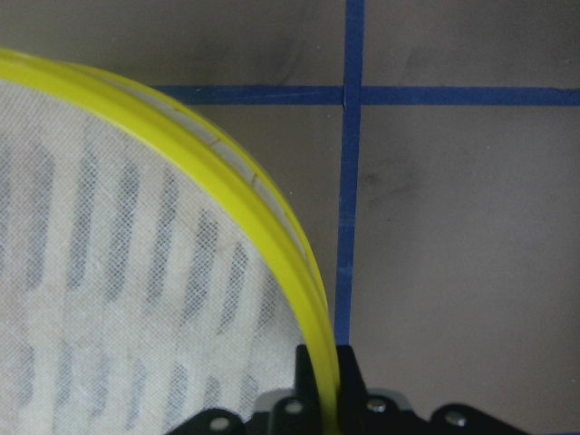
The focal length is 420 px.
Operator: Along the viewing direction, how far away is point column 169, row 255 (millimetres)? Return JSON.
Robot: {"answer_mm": 143}
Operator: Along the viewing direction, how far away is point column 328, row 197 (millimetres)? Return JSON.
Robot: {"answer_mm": 246}
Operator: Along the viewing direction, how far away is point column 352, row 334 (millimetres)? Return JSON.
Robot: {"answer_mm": 271}
